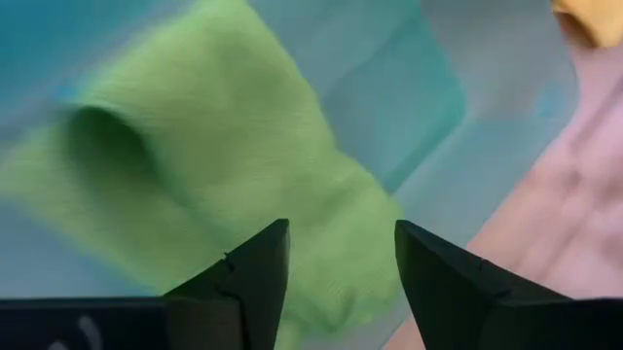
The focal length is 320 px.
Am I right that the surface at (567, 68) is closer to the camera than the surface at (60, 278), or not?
no
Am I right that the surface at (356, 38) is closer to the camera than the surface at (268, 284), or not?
no
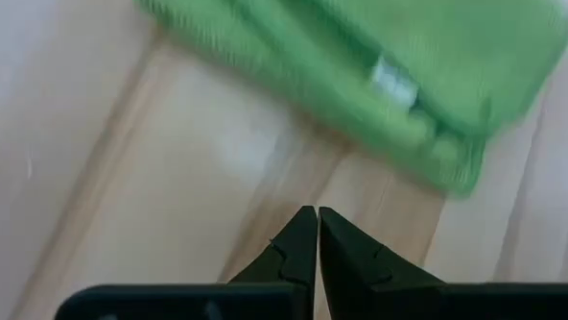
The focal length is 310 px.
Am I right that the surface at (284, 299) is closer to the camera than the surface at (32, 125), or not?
yes
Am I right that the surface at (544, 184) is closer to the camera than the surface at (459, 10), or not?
no
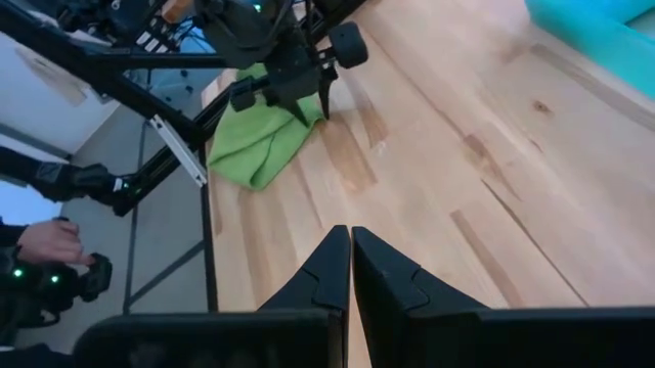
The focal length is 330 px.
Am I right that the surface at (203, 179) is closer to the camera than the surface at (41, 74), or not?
yes
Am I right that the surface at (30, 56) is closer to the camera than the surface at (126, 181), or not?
no
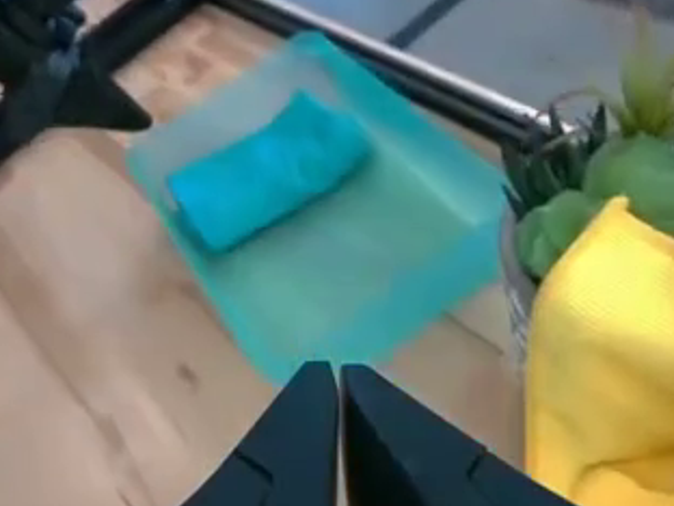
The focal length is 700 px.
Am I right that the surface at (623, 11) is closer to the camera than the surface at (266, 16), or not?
no
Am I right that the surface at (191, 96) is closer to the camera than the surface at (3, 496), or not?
no
